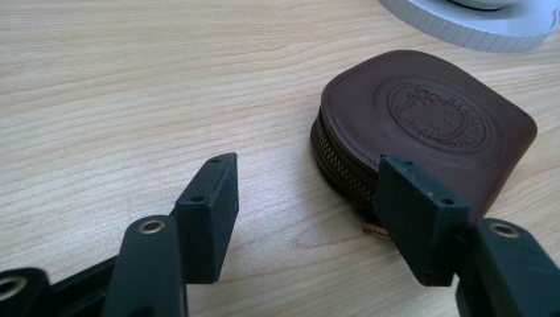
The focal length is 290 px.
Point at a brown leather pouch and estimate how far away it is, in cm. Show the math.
Location: (407, 108)
Edge pixels: (324, 90), (492, 202)
Span in pixels = √((492 - 324)² + (202 - 90)²) = 202 px
Physical span ≈ 8.4 cm
Depth = focal length · physical span / span in pixels = 290 · 8.4 / 202 = 12.1 cm
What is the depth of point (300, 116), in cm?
16.4
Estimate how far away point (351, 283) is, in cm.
11.6
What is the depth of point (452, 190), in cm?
7.3
